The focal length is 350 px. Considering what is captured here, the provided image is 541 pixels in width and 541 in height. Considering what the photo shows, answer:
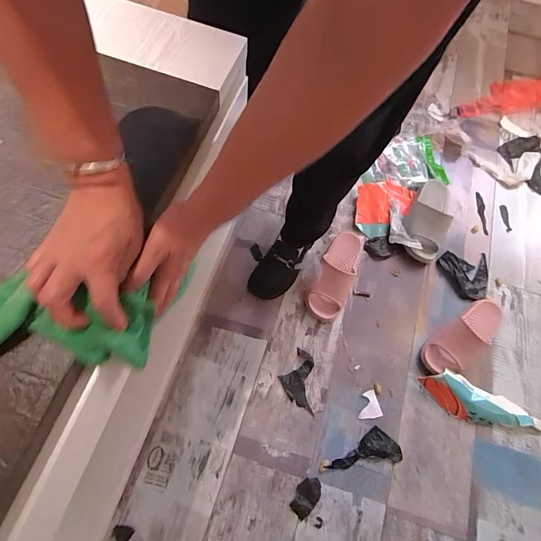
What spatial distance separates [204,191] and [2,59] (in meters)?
0.182

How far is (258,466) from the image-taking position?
0.720m

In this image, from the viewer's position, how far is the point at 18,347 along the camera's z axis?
336 mm

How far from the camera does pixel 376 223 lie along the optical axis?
0.963m

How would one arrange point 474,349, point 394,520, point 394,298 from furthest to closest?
point 394,298, point 474,349, point 394,520

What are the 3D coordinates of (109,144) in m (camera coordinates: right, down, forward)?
(-0.147, -0.115, 0.318)

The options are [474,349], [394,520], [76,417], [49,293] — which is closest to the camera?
[49,293]

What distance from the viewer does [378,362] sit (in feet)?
2.691

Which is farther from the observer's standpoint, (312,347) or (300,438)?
(312,347)

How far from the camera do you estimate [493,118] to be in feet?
3.869

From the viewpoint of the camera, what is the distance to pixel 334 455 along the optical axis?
73.6 cm

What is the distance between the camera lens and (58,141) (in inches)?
11.56

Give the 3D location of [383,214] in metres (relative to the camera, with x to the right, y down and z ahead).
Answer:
(0.315, -0.157, 0.971)

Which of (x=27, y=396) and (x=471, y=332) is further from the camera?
(x=471, y=332)

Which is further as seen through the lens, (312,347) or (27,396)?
(312,347)

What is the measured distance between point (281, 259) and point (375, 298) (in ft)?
0.865

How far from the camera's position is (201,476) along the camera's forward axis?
0.711 m

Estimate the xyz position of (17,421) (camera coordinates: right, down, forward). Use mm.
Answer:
(-227, 135, 312)

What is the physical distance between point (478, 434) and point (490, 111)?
3.372ft

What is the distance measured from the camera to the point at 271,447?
0.737 metres

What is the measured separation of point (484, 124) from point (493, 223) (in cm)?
41.0

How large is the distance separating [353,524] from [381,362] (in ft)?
1.084

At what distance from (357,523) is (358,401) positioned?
9.01 inches
